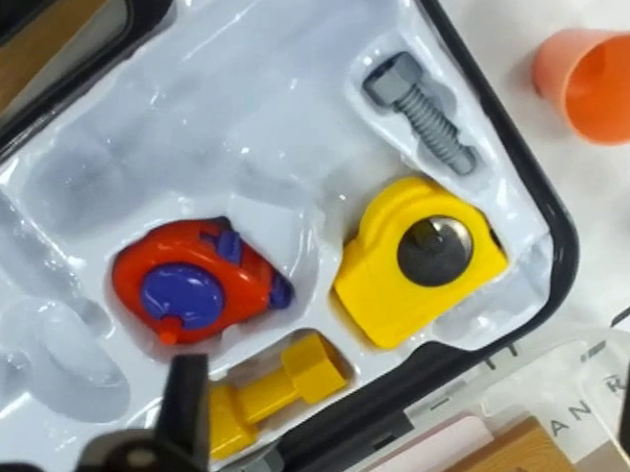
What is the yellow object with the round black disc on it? It looks like a toy tape measure.
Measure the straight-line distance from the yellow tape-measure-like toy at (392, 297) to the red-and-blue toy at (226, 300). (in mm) roughly 66 millimetres
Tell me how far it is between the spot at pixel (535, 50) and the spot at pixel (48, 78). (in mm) roughly 198 millimetres
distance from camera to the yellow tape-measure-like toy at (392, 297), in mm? roughly 297 millimetres
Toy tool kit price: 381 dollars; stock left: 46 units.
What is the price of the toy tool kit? 381 dollars
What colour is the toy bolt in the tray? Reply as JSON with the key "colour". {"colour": "grey"}
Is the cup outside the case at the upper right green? No, it's orange.
